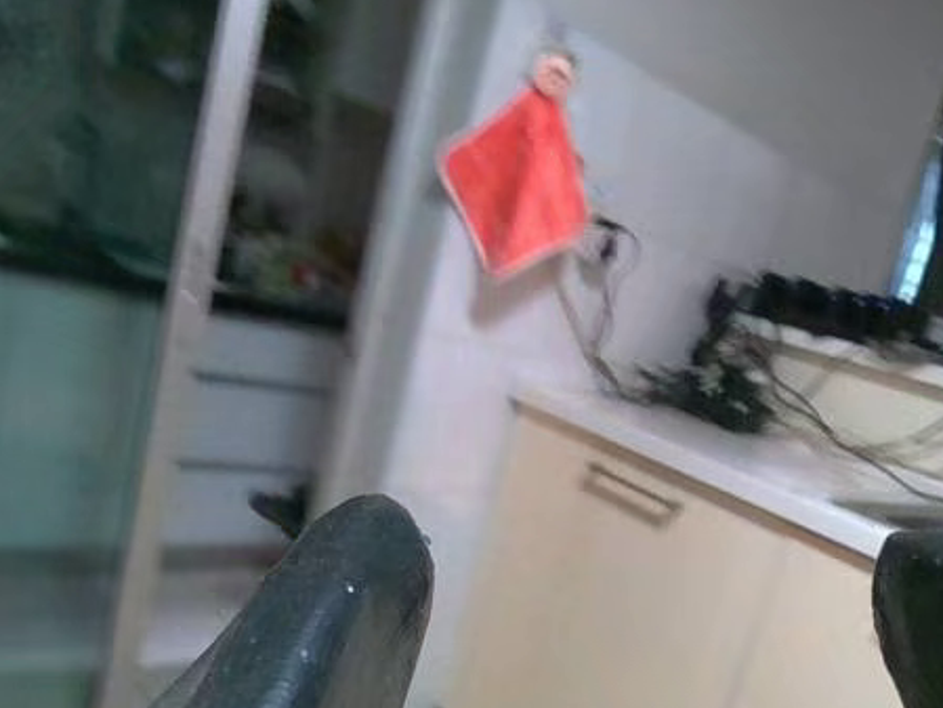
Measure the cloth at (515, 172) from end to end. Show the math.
True size ≈ 20.5 cm
Edges: (491, 121), (555, 253)
Size in the image = √((555 - 491)² + (253 - 121)²) = 147 px
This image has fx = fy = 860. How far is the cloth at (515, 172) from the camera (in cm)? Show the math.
Depth = focal length × true size / size in the image = 860 × 20.5 / 147 = 119.9 cm
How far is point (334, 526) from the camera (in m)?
0.09
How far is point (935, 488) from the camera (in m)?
1.34
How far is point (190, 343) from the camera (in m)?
1.23
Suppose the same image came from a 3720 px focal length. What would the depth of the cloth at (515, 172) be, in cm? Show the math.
Depth = focal length × true size / size in the image = 3720 × 20.5 / 147 = 518.8 cm
